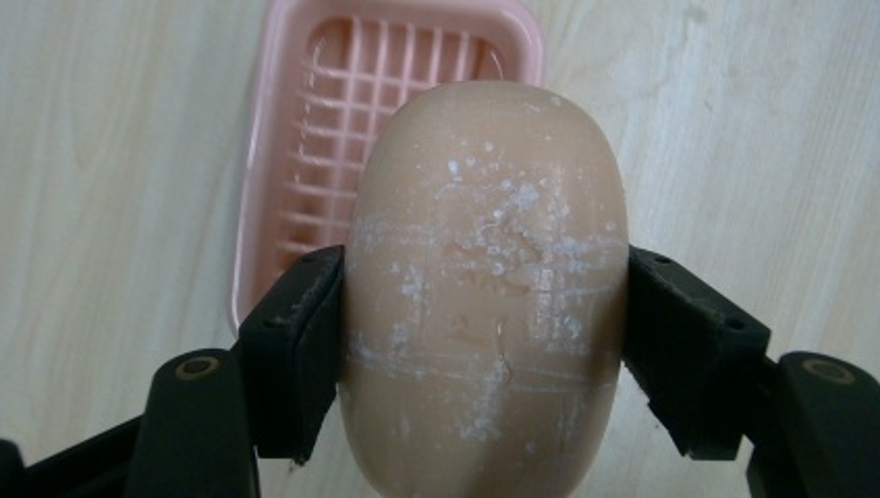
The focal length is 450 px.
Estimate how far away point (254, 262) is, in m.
0.138
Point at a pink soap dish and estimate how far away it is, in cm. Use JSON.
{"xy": [355, 54], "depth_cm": 14.8}
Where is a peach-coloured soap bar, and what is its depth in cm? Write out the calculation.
Location: (486, 252)
Edges: (344, 286), (622, 296)
Size in pixels = √((622 - 344)² + (296 - 286)²) = 278 px
Physical size ≈ 5.1 cm
Depth = focal length · physical size / size in pixels = 450 · 5.1 / 278 = 8.3 cm
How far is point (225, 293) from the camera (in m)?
0.167
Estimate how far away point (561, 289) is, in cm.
7.7
